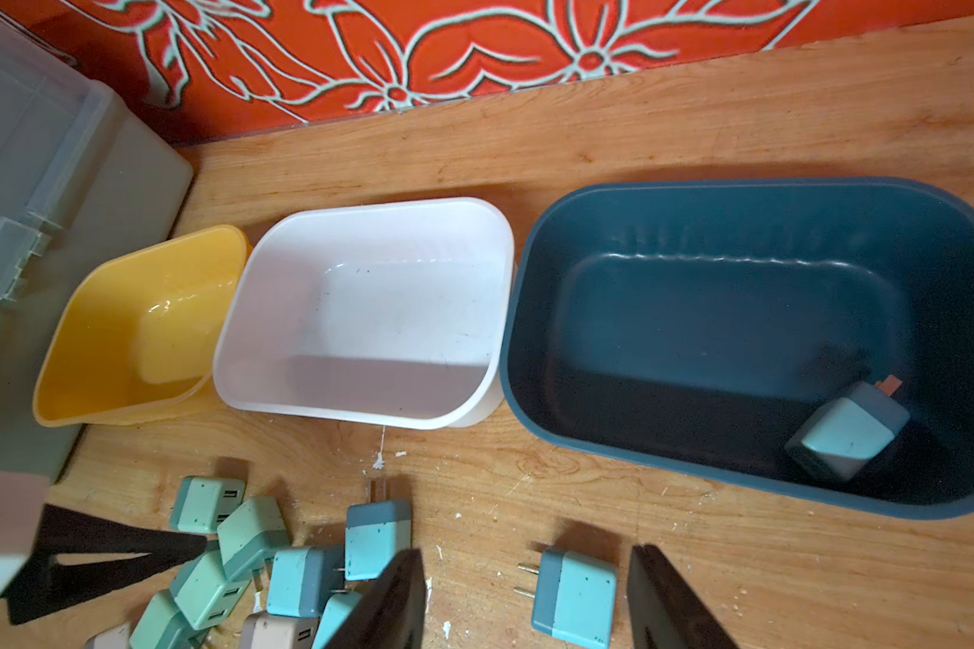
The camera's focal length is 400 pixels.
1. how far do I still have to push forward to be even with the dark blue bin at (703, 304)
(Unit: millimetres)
203mm
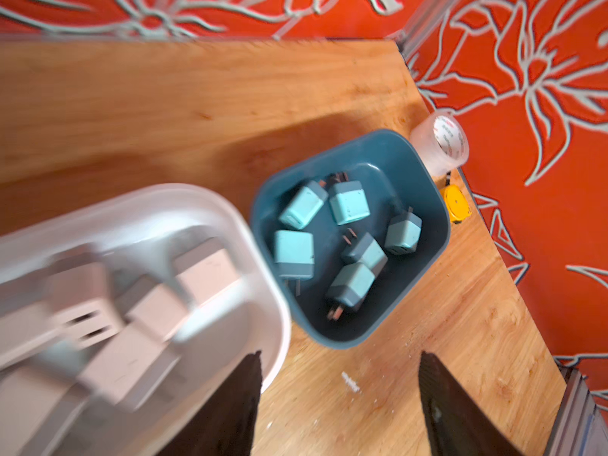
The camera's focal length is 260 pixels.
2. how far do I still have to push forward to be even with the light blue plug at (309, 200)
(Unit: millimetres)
187mm
